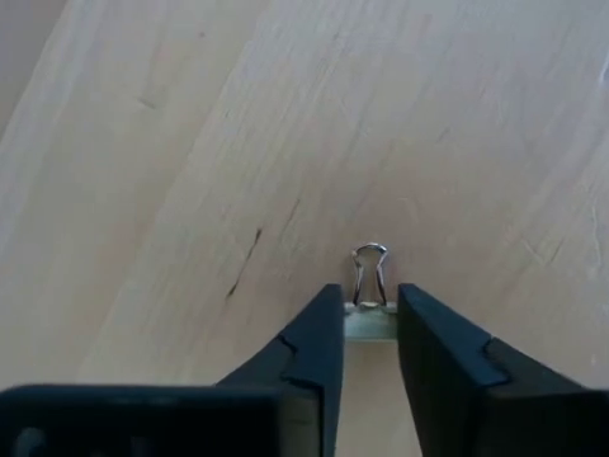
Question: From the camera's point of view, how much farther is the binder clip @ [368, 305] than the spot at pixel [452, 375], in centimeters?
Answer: Depth difference is 4.2cm.

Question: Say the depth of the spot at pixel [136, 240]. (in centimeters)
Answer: It's about 10.9cm away.

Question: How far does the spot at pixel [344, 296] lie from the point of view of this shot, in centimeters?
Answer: Close to 10.7cm.

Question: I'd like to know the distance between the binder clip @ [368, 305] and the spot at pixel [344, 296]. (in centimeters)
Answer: Best guess: 0.7cm.

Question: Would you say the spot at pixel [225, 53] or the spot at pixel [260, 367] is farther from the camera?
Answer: The spot at pixel [225, 53], by depth.

